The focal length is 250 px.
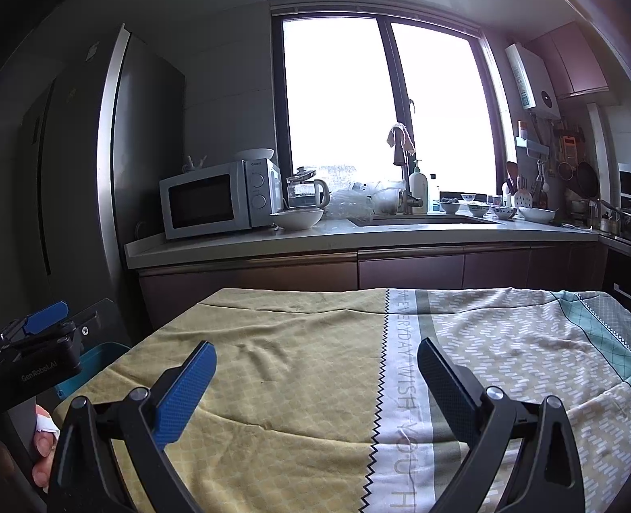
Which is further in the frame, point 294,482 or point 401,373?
point 401,373

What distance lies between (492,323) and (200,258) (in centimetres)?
70.2

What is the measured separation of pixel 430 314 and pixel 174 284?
2.287 ft

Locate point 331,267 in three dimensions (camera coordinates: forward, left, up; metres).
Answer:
(0.658, -0.041, -0.031)

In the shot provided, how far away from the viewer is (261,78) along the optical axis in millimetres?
1027

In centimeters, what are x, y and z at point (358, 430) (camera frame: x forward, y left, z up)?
(16.7, -3.7, -14.5)

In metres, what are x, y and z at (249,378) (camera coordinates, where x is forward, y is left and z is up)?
(0.243, 0.074, -0.133)

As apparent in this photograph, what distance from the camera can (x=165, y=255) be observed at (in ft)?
2.148

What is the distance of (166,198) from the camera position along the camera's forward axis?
2.670 ft

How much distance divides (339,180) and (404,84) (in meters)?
0.735

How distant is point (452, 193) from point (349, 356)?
4.138 ft

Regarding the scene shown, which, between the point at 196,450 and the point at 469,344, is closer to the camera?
the point at 196,450

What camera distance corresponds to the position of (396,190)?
1079 mm

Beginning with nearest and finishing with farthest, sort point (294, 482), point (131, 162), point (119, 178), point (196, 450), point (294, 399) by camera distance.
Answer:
point (294, 482) → point (196, 450) → point (294, 399) → point (119, 178) → point (131, 162)

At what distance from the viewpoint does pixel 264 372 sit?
25.5cm

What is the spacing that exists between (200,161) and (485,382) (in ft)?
3.950

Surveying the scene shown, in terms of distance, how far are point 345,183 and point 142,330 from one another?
114.7cm

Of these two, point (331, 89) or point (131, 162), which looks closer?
point (131, 162)

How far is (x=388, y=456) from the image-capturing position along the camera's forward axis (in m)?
0.137

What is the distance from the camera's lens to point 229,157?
111.3 centimetres

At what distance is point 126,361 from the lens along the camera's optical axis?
0.833 ft

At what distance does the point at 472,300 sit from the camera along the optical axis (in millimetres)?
357

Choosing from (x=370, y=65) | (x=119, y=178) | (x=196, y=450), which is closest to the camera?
(x=196, y=450)
